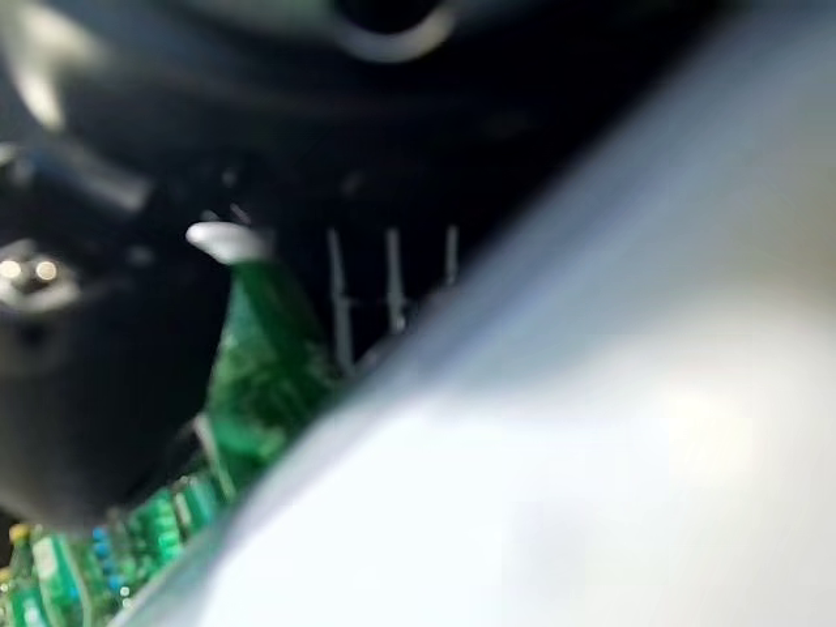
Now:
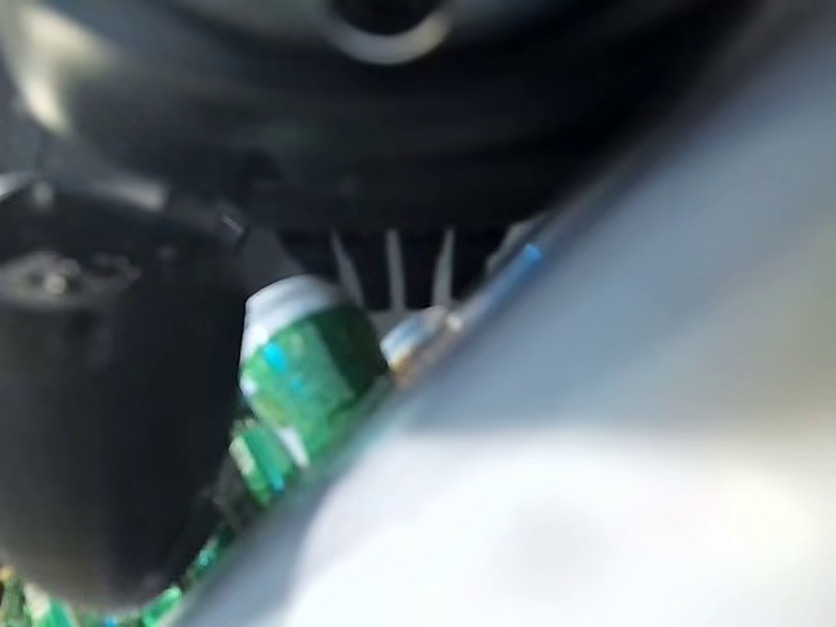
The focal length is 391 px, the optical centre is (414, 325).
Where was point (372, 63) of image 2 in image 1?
on the gripper
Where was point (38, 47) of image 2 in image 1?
on the gripper
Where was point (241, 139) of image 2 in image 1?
on the gripper
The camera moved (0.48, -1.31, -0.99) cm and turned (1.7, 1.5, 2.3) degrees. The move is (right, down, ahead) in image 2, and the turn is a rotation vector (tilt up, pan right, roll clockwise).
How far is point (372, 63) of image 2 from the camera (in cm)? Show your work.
In image 1: it moves with the camera, so can't triangulate
Depth ≈ 4.5 cm
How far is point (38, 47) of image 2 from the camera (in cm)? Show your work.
In image 1: it moves with the camera, so can't triangulate
Depth ≈ 4.2 cm
